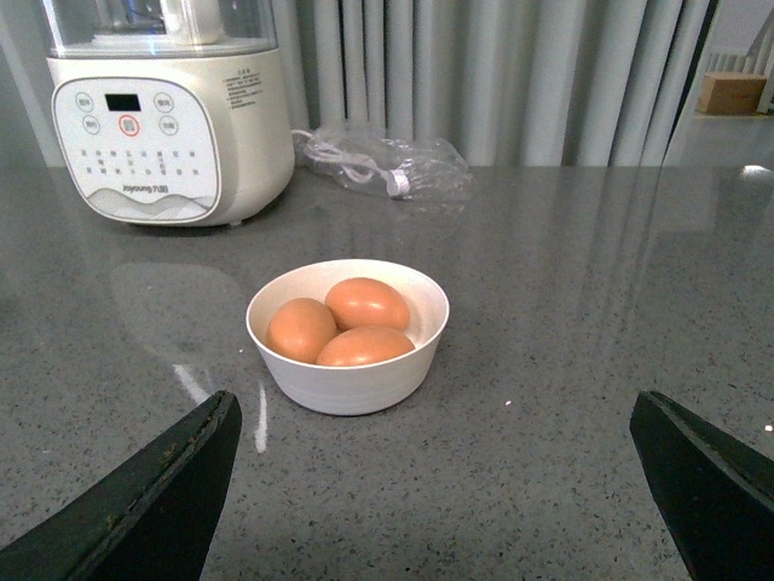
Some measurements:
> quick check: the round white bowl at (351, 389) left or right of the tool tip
Should be left.
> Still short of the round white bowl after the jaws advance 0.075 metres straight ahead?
yes
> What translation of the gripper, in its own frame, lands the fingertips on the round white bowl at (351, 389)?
The gripper should go 0.027 metres left, 0.096 metres down and 0.116 metres forward.
